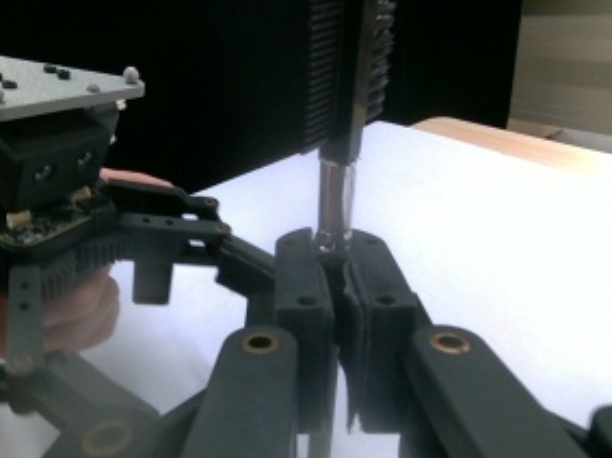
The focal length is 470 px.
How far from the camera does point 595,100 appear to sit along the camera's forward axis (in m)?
1.448

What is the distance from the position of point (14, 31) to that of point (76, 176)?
802 millimetres

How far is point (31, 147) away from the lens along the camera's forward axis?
160mm

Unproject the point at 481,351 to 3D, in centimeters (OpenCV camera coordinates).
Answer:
(2.5, 1.8, 6.9)

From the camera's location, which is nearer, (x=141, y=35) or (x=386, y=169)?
(x=386, y=169)

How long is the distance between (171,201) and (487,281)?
210 mm

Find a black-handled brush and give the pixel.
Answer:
(331, 197)

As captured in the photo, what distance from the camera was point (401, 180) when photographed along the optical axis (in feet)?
1.530

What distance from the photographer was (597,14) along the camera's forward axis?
1.346 metres

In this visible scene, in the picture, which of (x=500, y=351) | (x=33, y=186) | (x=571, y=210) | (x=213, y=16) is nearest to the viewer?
(x=33, y=186)

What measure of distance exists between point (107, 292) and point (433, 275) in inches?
8.42

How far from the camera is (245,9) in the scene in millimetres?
1059

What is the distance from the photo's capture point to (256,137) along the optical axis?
1174 millimetres

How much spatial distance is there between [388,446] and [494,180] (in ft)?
0.945

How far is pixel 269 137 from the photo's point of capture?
1.195 m

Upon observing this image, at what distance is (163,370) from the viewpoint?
292 millimetres

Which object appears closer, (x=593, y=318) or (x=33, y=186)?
(x=33, y=186)

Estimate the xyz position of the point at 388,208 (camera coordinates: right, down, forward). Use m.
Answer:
(0.073, -0.018, 0.423)
